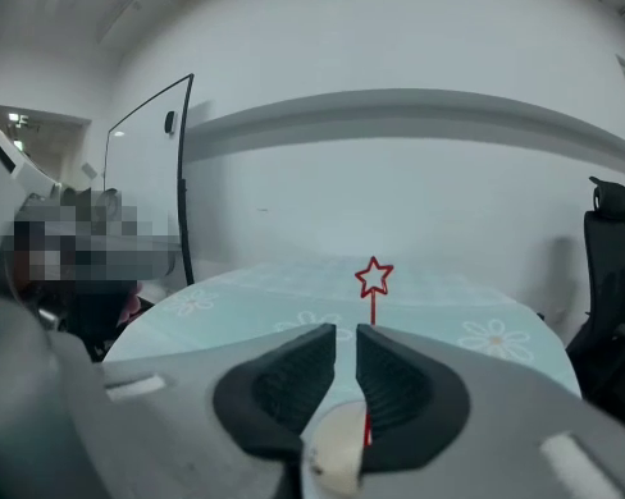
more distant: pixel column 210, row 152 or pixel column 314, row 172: Pixel column 210, row 152
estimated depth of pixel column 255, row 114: 84.0 centimeters
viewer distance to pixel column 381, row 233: 86.0 centimeters
